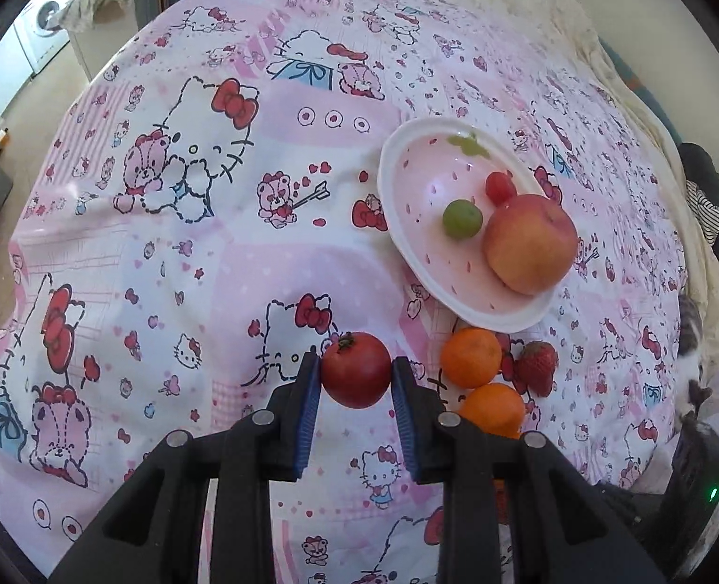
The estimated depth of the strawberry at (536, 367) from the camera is 19.0 cm.
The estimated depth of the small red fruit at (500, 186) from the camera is 23.8 cm.
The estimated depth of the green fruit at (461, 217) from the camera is 20.5 cm.
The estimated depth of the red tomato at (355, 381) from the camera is 11.0 cm.
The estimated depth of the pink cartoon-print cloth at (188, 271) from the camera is 14.3 cm.
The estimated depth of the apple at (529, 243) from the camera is 17.8 cm.
